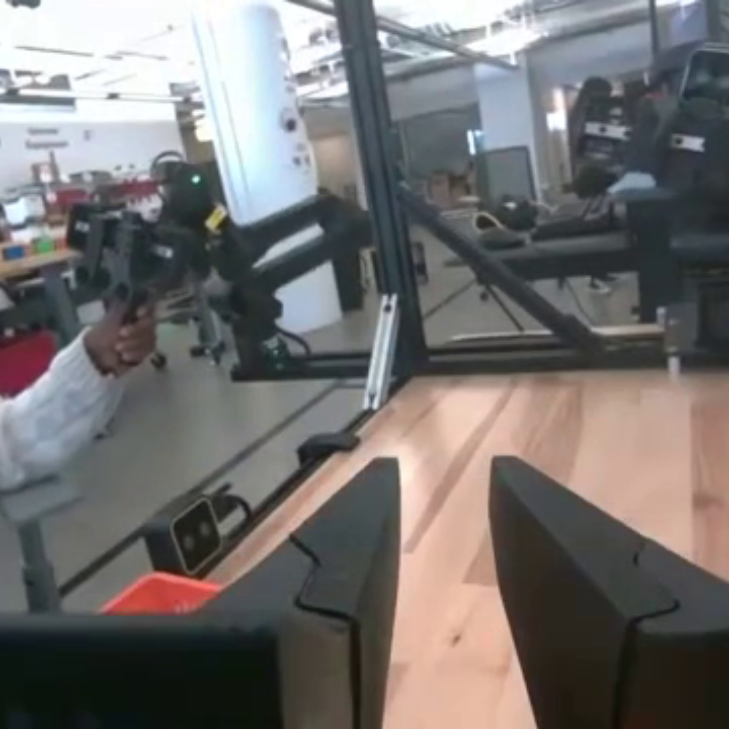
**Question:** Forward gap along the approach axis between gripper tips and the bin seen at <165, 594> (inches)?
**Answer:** 7.9 inches along the approach axis.

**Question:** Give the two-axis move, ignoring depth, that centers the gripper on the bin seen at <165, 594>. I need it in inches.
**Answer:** Slide 5.2 inches left and 7.4 inches down.

